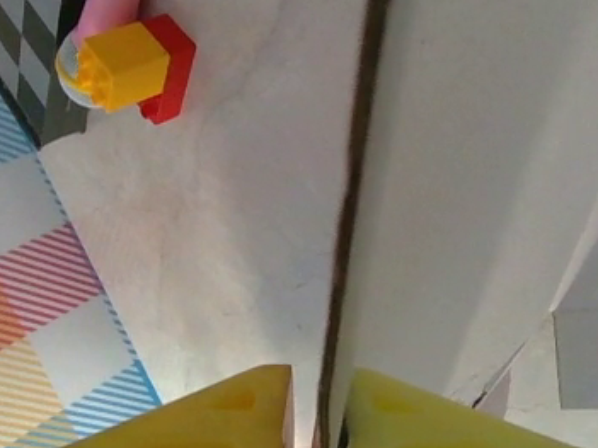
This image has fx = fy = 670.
Rotate the picture 90 degrees anticlockwise: which edge, bottom or top, is the pink cylinder located at [111, 5] now closer to?
[1] top
[2] bottom
Answer:
2
If a vertical line through the gripper splits the frame and I delete the piece holding the pink cylinder located at [111, 5], is it the left or right piece that gets deleted?
[1] right
[2] left
Answer:
2
